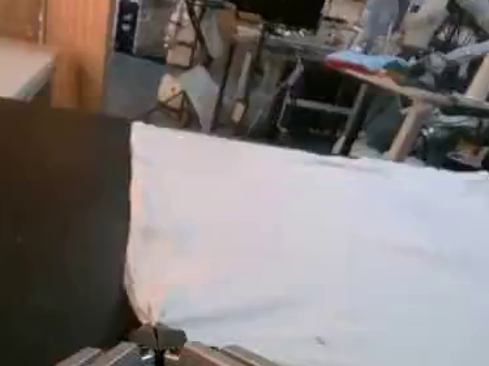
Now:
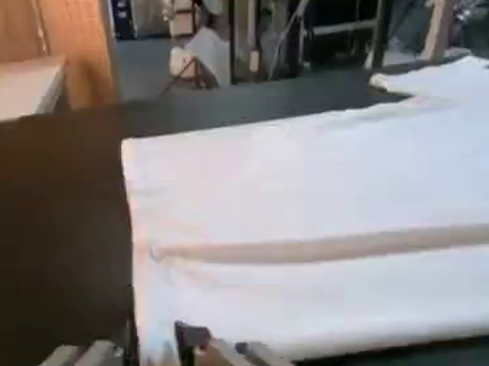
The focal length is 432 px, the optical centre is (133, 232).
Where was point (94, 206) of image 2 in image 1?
[49, 218]
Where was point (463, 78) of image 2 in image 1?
[432, 193]
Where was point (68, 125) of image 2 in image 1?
[45, 121]
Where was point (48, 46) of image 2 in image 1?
[45, 33]
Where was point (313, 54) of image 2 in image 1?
[291, 122]
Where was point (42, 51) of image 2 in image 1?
[37, 36]
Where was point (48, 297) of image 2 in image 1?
out of view
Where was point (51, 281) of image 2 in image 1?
out of view
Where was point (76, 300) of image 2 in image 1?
[0, 324]
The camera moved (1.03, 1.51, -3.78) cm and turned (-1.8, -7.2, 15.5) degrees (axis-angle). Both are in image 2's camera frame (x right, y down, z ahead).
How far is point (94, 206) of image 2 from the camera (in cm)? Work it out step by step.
Match in image 1: (49, 218)
Lens distortion: small
With the camera's turn undone = (49, 218) rotated by (1.8, 7.2, -15.5) degrees = (101, 220)
Shift in y = 220 - 206 = 14 px
Pixels from centre = 220 - 232 = -12 px
Depth = (focal length * move down - pixels from centre * move ahead) / shift = (432 * 1.51 - (-12) * (-3.78)) / 14 = (652.32 - 45.36) / 14 = 606.96 / 14 = 43.4 cm
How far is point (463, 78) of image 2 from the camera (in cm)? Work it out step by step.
Match in image 1: (432, 193)
Lens distortion: small
With the camera's turn undone = (432, 193) rotated by (1.8, 7.2, -15.5) degrees = (496, 80)
Shift in x = 496 - 463 = 33 px
Pixels from centre = 496 - 133 = 363 px
Depth = (focal length * move right - pixels from centre * move ahead) / shift = (432 * 1.03 - 363 * (-3.78)) / 33 = (444.96 - (-1372.14)) / 33 = 1817.1 / 33 = 55.1 cm
